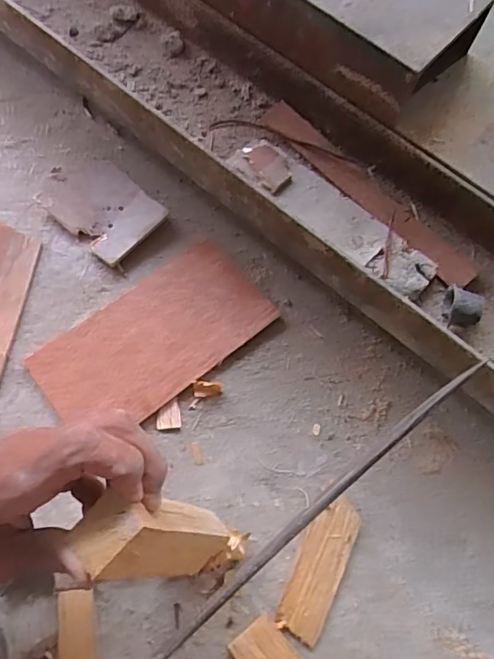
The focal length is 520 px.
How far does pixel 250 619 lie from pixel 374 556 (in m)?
0.104

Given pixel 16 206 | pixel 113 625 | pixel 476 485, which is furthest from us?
pixel 16 206

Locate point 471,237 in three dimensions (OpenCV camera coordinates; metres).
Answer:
(0.194, -0.079, 0.453)

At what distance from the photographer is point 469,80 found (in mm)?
463

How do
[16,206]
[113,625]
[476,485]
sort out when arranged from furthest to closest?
1. [16,206]
2. [476,485]
3. [113,625]

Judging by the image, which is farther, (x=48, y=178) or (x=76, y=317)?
(x=48, y=178)

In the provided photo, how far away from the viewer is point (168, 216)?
0.489 meters

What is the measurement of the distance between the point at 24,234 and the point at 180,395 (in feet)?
0.684

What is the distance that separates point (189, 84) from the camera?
49.7cm

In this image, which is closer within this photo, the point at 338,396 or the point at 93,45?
the point at 338,396

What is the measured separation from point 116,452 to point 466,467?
0.305 metres

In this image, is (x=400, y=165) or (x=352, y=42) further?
(x=400, y=165)

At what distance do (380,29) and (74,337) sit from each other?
0.340 metres

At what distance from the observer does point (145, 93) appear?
0.495 meters

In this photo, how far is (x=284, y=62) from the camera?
455 mm

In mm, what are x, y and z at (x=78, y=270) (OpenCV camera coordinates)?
(-150, -52, 469)

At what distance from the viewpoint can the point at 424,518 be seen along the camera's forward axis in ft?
1.351

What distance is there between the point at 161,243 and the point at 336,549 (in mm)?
297

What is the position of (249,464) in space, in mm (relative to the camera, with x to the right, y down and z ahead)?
(2, 107, 419)

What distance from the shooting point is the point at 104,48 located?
50.6cm

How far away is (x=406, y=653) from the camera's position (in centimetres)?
37.9

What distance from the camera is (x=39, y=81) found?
1.788 feet

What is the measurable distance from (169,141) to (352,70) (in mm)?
160
